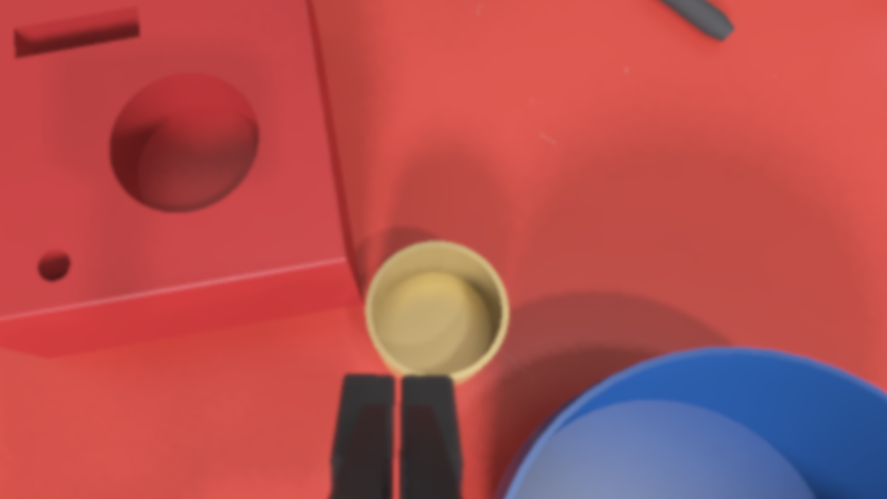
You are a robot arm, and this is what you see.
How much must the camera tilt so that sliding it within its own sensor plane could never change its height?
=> 16°.
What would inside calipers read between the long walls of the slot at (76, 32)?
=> 1 cm.
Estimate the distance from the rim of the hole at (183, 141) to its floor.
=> 2 cm.
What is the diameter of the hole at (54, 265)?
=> 1 cm.
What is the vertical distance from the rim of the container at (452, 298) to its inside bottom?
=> 3 cm.
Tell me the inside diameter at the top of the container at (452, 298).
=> 4 cm.
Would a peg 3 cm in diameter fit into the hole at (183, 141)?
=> Yes.
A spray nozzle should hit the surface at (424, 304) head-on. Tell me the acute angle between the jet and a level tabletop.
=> 90°.
